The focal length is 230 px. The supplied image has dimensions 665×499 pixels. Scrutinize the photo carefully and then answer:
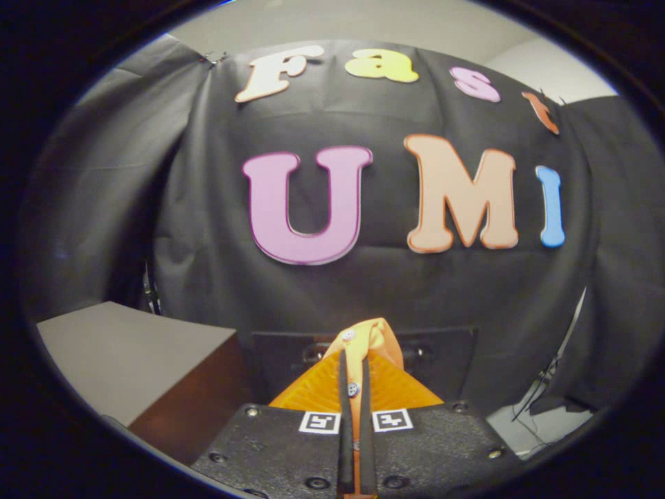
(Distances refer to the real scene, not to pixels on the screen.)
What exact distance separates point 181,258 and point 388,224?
53.2 centimetres

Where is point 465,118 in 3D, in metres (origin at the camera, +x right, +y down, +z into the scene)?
(0.333, -0.407, 0.422)

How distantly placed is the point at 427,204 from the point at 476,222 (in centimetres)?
13.0

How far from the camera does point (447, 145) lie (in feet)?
1.405

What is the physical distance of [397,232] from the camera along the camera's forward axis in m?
0.470

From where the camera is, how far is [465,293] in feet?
1.545

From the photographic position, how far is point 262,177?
48.6 cm

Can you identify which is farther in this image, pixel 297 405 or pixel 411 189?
pixel 411 189

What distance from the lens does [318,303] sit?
50.9 cm

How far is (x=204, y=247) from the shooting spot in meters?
0.522

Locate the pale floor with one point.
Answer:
(539, 430)

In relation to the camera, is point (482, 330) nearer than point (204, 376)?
No

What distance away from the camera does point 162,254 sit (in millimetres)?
494

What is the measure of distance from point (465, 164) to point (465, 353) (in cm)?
46.1

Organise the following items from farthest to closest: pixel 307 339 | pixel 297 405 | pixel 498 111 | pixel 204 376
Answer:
pixel 498 111
pixel 307 339
pixel 204 376
pixel 297 405

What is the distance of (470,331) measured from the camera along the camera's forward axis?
27.1 centimetres

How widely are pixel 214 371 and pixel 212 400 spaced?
0.045 m

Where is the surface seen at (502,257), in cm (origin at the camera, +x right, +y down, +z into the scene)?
(42.2, 1.8, 45.1)

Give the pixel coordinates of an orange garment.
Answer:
(371, 338)

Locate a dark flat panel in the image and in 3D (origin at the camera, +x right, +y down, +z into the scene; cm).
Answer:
(442,354), at (16.1, 18.1, 27.6)
